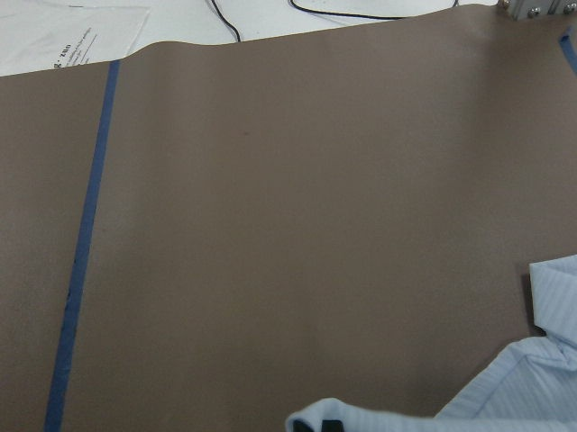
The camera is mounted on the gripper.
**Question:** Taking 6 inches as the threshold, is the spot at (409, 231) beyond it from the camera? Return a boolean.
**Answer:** True

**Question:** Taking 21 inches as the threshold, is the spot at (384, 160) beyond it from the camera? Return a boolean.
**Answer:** False

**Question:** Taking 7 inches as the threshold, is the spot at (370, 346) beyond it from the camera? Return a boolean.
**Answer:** True

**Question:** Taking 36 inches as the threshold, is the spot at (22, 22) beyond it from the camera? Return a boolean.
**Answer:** False

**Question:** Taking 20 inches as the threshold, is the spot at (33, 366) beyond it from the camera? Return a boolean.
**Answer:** False

